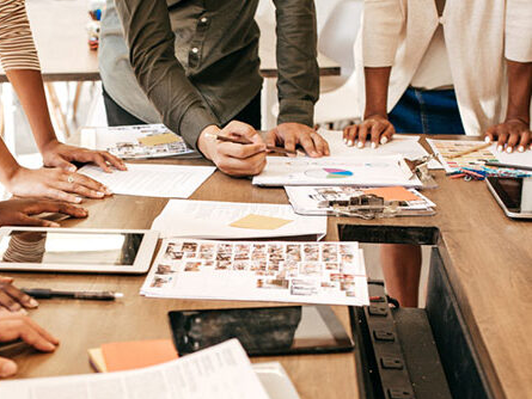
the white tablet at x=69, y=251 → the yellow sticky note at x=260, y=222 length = 0.9 feet
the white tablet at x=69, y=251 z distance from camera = 5.0 feet
